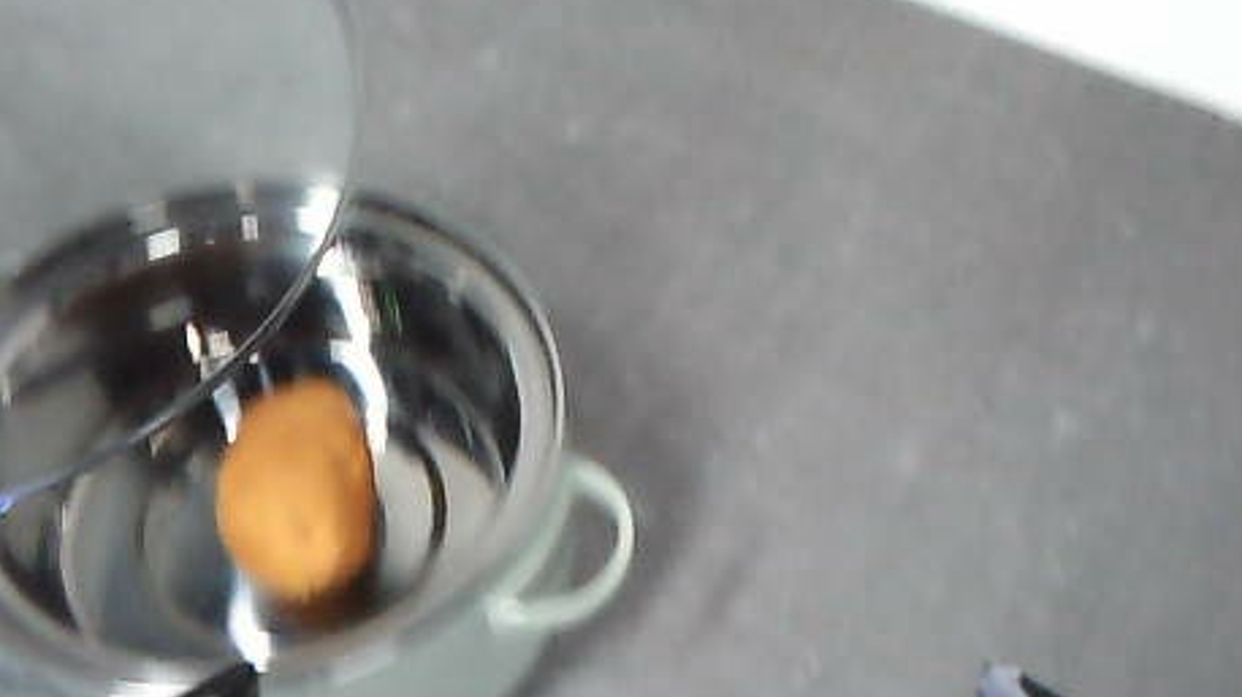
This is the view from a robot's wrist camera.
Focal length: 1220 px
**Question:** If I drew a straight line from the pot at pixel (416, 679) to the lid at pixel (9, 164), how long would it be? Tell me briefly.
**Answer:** About 17.9 inches apart.

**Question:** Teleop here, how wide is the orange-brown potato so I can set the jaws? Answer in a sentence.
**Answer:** My estimate is 2.5 inches.

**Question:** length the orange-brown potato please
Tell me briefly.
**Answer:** 3.9 inches end to end.

